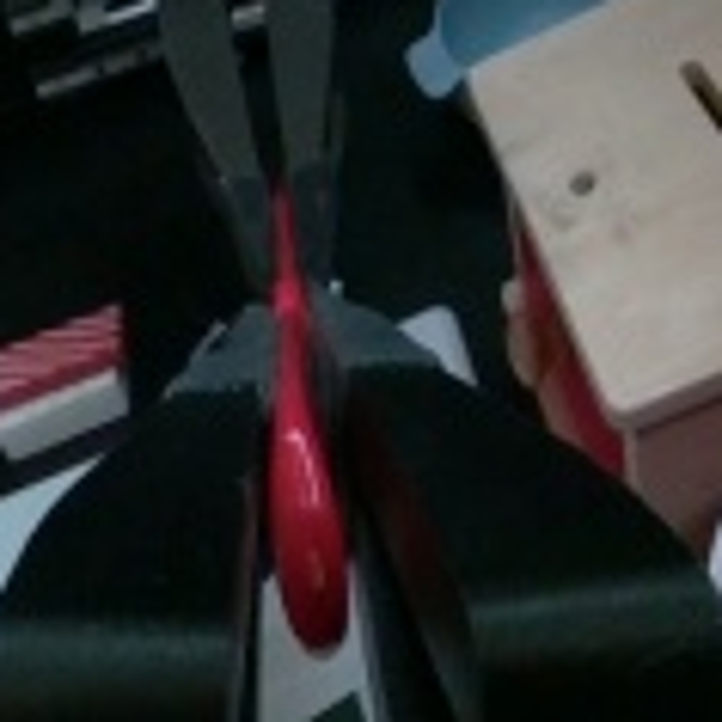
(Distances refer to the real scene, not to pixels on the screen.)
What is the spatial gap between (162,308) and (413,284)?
14.0 centimetres

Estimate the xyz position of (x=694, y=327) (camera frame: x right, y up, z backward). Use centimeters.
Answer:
(10.2, 0.9, -31.2)

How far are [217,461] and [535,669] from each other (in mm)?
36

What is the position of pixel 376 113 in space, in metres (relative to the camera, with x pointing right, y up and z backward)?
(0.009, 0.110, -0.567)

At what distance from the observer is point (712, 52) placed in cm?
37.8

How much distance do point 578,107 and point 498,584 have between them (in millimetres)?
321

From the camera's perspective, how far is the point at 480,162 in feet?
1.699

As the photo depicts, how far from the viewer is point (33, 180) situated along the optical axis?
630mm

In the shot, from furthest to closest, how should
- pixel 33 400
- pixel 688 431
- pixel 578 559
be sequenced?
pixel 33 400, pixel 688 431, pixel 578 559

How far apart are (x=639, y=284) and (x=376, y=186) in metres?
0.225

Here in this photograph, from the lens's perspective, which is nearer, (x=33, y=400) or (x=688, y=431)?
(x=688, y=431)

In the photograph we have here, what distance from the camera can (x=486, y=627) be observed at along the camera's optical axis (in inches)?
3.04

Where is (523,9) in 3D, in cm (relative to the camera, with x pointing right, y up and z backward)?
(9.4, 15.4, -56.3)

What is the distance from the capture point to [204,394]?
11.0 centimetres

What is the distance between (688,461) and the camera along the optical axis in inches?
12.67

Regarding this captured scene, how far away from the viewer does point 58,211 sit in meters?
0.601

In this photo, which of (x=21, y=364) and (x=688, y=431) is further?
(x=21, y=364)

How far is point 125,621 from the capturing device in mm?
75

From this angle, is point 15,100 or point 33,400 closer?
point 33,400

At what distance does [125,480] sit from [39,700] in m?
0.024

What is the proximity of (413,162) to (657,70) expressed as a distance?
0.175 metres

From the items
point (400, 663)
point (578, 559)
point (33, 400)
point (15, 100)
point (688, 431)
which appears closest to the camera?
point (578, 559)

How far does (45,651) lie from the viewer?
0.072 meters
